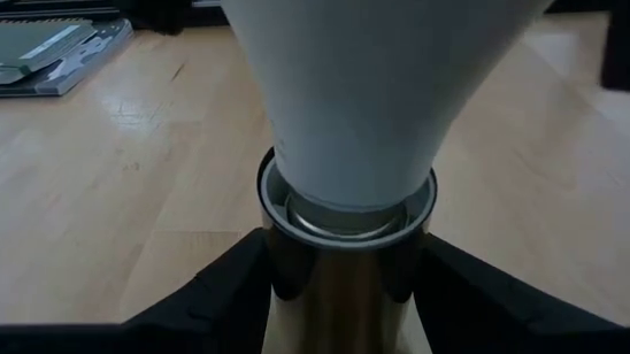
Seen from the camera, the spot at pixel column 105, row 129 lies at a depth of 24 centimetres.
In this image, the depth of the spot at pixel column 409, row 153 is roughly 6 centimetres.
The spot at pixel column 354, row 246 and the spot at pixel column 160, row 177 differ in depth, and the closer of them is the spot at pixel column 354, row 246.
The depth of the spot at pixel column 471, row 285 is 7 centimetres.
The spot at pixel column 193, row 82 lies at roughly 29 centimetres from the camera.
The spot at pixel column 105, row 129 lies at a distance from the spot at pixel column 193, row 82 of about 8 centimetres.
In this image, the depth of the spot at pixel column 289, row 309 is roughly 10 centimetres.
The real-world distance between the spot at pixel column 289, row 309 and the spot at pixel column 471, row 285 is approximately 5 centimetres.
